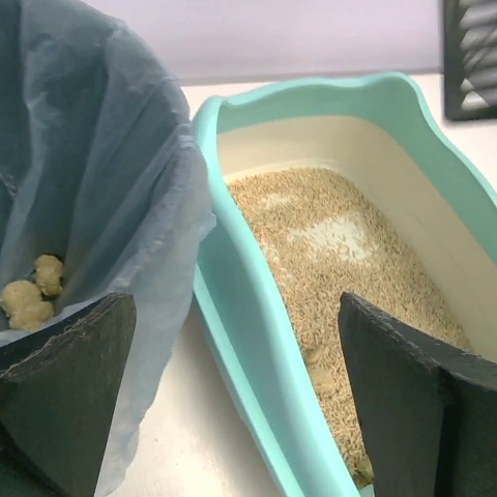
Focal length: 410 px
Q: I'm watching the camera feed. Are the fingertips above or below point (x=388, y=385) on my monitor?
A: above
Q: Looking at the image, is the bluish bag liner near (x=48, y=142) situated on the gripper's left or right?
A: left
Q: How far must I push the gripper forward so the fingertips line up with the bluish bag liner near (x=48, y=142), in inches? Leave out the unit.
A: 5.7
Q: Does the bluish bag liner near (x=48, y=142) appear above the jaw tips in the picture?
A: yes
